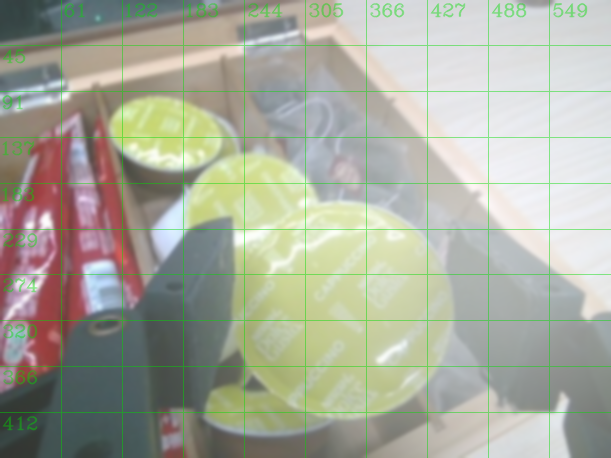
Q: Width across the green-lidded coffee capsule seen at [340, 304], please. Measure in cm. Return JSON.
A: {"value_cm": 4.5}
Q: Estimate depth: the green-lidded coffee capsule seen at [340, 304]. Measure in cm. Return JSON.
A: {"value_cm": 8.4}
